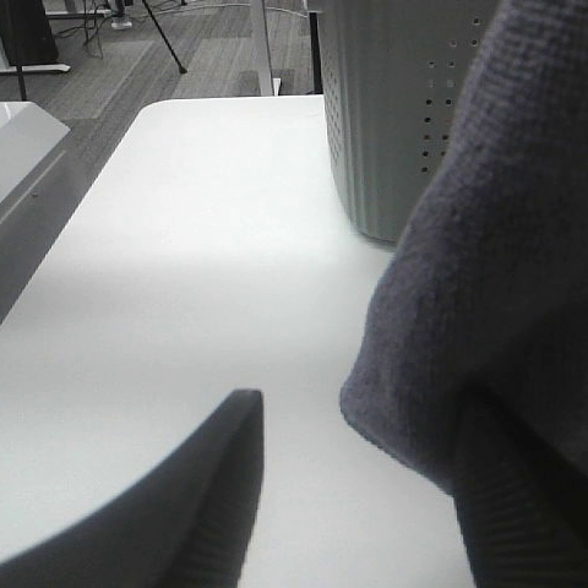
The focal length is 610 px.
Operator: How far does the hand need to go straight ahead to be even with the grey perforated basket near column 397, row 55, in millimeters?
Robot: 216 mm
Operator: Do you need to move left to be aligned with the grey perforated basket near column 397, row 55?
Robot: No
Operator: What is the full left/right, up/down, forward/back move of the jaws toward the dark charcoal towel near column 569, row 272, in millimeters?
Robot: Right by 37 mm, then up by 34 mm, then back by 2 mm
